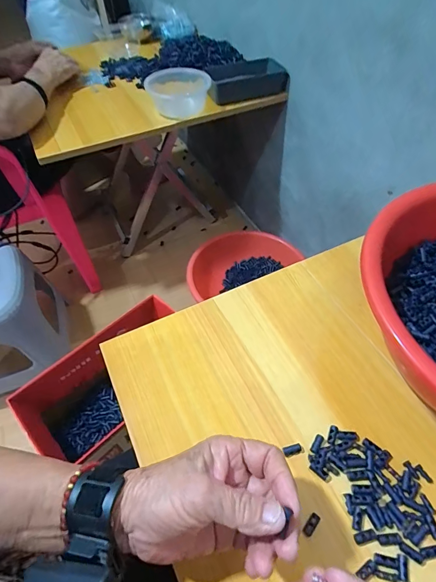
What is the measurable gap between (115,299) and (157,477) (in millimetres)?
927

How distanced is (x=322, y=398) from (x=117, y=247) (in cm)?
100.0

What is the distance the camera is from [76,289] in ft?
4.158

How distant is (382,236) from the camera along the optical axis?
0.383m

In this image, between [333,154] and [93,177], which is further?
[93,177]

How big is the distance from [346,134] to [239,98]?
0.888 ft

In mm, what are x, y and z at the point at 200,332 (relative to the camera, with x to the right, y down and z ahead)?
(-22, 52, 442)

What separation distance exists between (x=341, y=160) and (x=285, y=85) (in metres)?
0.243

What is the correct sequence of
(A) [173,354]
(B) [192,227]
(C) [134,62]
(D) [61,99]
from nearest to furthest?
(A) [173,354], (D) [61,99], (C) [134,62], (B) [192,227]

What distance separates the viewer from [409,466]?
1.127ft

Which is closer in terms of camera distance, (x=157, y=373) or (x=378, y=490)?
(x=378, y=490)

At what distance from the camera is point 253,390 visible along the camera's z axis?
397 millimetres

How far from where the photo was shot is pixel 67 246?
1.019 metres

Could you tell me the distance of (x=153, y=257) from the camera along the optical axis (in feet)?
4.196

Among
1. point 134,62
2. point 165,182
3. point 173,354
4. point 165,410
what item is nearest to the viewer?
point 165,410

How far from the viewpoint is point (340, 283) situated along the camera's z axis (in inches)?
19.05

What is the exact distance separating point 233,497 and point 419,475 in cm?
21.4

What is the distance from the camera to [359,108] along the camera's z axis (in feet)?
2.271

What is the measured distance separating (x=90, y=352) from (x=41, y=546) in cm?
55.3

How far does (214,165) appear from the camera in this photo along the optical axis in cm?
160.0

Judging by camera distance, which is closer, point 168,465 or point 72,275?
point 168,465

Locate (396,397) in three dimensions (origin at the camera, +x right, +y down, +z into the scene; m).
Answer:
(0.199, 0.118, 0.389)

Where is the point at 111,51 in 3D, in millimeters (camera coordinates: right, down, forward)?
(-328, -735, 1074)
